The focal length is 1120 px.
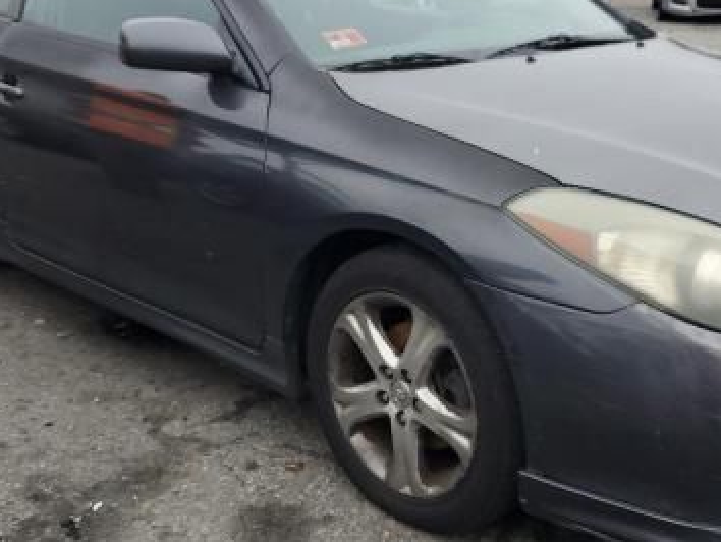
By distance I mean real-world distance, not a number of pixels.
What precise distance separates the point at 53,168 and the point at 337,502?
152cm

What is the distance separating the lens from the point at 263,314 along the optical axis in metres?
3.07

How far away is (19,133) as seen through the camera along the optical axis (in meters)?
3.86

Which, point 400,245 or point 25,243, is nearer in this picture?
point 400,245

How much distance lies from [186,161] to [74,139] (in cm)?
60

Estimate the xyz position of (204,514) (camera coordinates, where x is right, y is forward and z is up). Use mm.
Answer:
(-408, 2975, -639)

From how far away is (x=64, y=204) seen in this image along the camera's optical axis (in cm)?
373

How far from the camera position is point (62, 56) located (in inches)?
145

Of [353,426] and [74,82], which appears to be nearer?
[353,426]

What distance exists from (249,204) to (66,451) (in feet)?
3.17

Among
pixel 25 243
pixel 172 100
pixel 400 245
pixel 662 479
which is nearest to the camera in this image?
pixel 662 479

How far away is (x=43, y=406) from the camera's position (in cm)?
366

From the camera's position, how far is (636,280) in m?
2.27

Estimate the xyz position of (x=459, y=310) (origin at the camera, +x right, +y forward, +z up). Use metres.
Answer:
(0.22, 2.53, -0.09)

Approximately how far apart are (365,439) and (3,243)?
6.17ft

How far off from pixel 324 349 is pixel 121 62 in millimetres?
1156

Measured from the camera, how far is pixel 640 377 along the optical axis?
224 centimetres

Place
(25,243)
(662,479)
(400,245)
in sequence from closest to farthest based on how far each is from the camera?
(662,479) < (400,245) < (25,243)

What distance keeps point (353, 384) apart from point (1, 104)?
71.0 inches

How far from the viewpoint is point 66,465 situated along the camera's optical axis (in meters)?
3.26

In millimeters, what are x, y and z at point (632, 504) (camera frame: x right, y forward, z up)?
(575, 2351, -493)

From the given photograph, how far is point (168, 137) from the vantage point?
324cm

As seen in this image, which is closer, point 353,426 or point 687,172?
point 687,172
